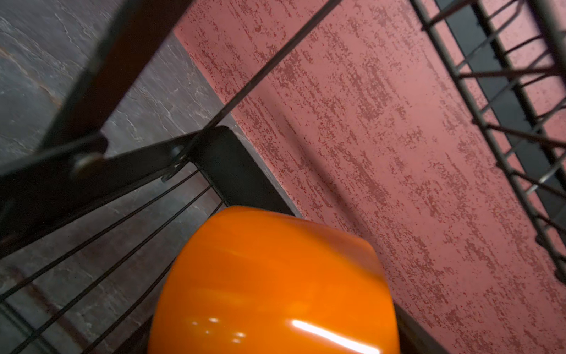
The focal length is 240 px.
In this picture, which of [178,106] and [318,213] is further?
[318,213]

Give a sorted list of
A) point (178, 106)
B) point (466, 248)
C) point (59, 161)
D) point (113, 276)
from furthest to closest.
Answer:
point (466, 248) > point (178, 106) > point (113, 276) > point (59, 161)

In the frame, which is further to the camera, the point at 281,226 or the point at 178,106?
the point at 178,106

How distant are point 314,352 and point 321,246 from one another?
0.03 metres

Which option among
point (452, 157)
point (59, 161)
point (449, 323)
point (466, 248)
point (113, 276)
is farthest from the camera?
point (449, 323)

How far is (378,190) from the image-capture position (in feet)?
1.35

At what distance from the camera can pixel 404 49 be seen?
349mm

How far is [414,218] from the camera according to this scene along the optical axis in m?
0.41

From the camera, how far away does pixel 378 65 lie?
362 millimetres

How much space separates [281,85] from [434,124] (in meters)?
0.24

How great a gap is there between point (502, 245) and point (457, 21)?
391mm

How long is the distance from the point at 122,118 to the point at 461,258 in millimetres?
520

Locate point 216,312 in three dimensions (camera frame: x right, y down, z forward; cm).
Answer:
(-1.7, 3.3, 6.1)

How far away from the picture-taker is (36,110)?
0.15 m

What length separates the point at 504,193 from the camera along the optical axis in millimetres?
370

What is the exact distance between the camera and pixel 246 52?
0.40 m

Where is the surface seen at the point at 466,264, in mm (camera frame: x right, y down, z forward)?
(310, 138, 412)

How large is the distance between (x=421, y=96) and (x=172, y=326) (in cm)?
40.4

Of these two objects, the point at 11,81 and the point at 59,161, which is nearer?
the point at 59,161

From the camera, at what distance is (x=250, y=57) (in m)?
0.40

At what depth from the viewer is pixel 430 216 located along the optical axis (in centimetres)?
40.4

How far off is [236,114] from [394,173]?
11.33 inches

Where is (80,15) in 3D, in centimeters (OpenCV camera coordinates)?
(-20.3, -15.0, 23.4)
